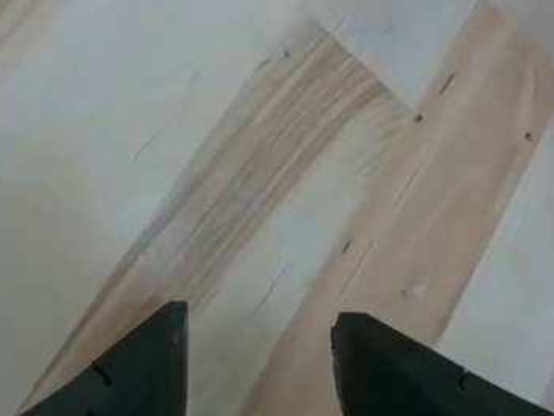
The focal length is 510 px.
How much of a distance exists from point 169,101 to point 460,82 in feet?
0.292

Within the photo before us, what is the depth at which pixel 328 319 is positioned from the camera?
13.4 cm

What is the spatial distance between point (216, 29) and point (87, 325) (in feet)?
0.253

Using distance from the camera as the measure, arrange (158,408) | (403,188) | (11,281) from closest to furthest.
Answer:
1. (158,408)
2. (11,281)
3. (403,188)

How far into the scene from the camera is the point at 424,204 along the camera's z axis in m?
0.150

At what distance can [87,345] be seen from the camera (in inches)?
4.21

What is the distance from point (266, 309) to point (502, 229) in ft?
0.266

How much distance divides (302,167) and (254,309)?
3.8cm

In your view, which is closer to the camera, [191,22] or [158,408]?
[158,408]

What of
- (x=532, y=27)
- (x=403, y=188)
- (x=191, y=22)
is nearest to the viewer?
(x=191, y=22)

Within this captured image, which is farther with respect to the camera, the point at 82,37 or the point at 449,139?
the point at 449,139

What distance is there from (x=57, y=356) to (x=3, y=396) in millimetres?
13

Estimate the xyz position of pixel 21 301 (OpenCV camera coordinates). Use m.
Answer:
(-0.054, 0.020, 0.102)

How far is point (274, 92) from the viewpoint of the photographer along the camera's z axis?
0.132 meters

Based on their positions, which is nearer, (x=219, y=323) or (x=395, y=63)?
(x=219, y=323)

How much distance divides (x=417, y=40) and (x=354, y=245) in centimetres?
6.3

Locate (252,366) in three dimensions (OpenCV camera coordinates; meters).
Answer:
(-0.006, 0.039, 0.123)

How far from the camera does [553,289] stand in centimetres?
16.9

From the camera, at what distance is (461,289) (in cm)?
15.3

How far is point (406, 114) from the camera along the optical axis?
150 millimetres

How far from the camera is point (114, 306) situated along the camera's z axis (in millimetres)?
110

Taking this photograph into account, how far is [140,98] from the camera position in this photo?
11.7 centimetres

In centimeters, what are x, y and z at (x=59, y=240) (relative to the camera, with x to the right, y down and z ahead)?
(-4.8, 0.7, 10.6)
